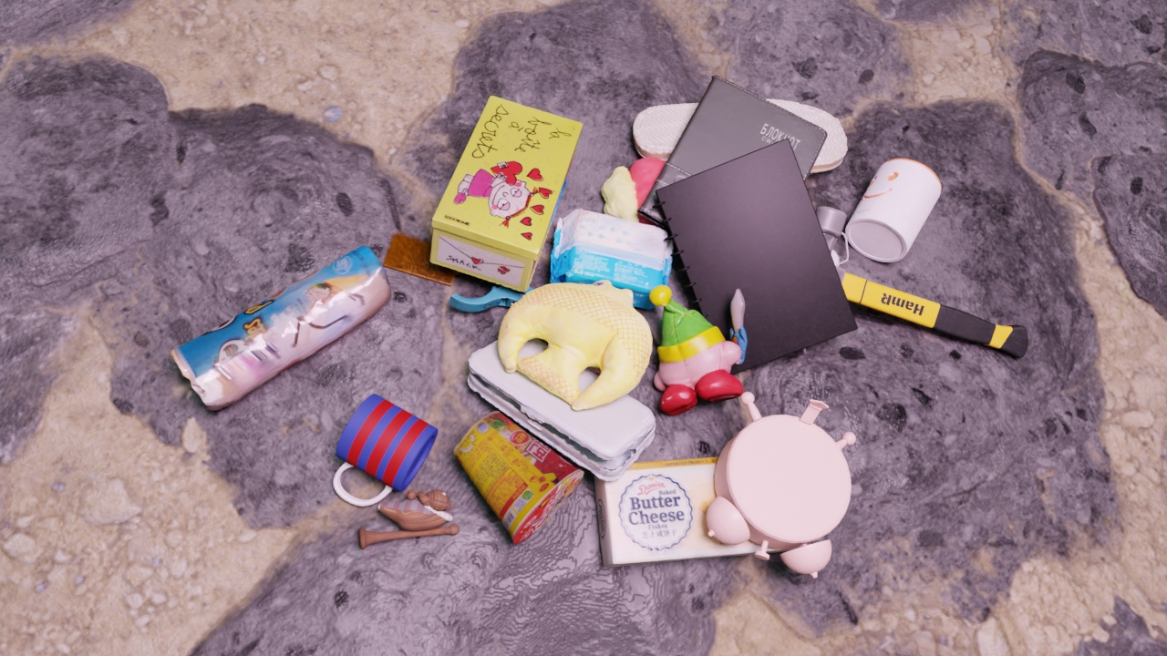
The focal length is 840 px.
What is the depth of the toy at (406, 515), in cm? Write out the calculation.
Endpoints: (358, 541), (458, 526)
True size ~ 10.4 cm
Size in the image = sqrt((458 - 358)**2 + (541 - 526)**2) = 101 px
Distance from the camera = focal length * true size / size in the image = 840 * 10.4 / 101 = 86.5 cm
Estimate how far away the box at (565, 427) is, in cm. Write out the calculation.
Endpoints: (473, 352), (638, 456)
True size ~ 20.9 cm
Size in the image = sqrt((638 - 473)**2 + (456 - 352)**2) = 195 px
Distance from the camera = focal length * true size / size in the image = 840 * 20.9 / 195 = 90.0 cm
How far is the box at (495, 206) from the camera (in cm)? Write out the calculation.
Endpoints: (527, 106), (472, 276)
True size ~ 20.5 cm
Size in the image = sqrt((527 - 472)**2 + (276 - 106)**2) = 179 px
Distance from the camera = focal length * true size / size in the image = 840 * 20.5 / 179 = 96.2 cm
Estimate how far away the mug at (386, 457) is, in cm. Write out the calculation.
Endpoints: (404, 409), (351, 504)
True size ~ 11.2 cm
Size in the image = sqrt((404 - 351)**2 + (504 - 409)**2) = 109 px
Distance from the camera = focal length * true size / size in the image = 840 * 11.2 / 109 = 86.3 cm
